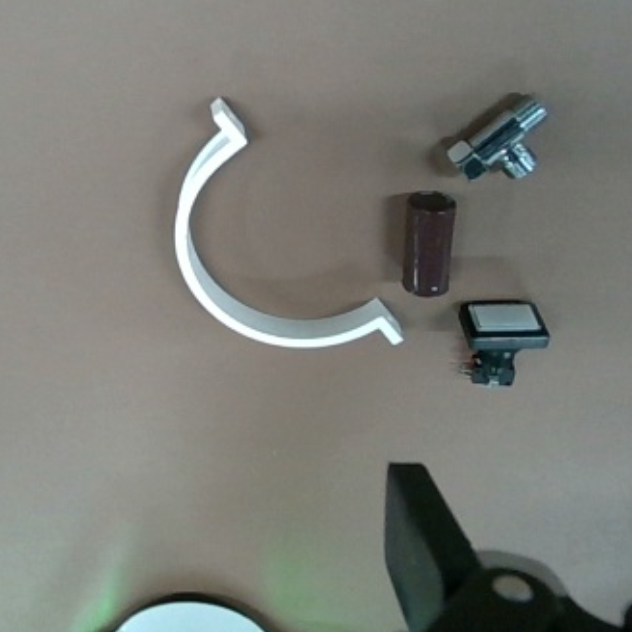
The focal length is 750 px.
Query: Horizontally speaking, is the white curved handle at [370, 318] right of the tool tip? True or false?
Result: True
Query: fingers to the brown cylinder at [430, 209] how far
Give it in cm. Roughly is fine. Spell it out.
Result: Thirty-three centimetres
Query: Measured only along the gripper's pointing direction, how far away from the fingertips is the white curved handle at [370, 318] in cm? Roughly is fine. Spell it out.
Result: Thirty-two centimetres
